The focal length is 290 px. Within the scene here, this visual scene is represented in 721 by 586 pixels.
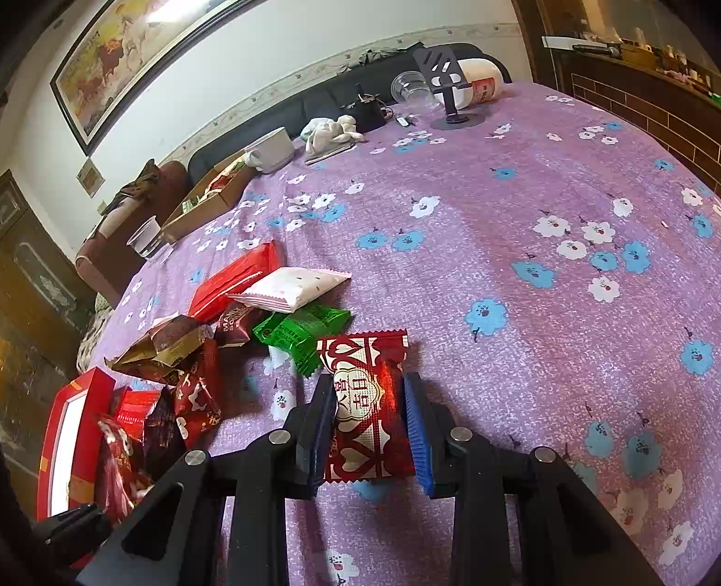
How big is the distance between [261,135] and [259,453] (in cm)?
157.3

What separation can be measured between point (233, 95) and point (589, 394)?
1912 mm

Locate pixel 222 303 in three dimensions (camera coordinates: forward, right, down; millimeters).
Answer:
(219, -116, 8)

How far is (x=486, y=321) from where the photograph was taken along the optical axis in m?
0.131

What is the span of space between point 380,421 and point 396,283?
9.1cm

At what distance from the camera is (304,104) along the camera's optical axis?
1.193m

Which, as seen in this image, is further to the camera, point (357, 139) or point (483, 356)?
point (357, 139)

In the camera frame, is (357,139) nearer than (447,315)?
No

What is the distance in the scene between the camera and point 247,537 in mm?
39

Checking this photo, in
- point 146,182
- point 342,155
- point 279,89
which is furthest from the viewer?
point 279,89

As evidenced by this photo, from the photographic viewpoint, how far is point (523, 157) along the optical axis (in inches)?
8.63

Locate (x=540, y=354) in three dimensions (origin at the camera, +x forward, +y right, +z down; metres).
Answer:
(0.108, 0.081, 0.026)

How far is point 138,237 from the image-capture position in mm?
389

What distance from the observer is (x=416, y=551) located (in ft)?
0.238

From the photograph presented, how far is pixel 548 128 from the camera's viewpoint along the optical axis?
9.42 inches

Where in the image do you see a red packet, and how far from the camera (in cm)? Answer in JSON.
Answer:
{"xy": [365, 406], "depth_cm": 10.7}

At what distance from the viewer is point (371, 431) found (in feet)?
0.329

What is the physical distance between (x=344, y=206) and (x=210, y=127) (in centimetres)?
175.3
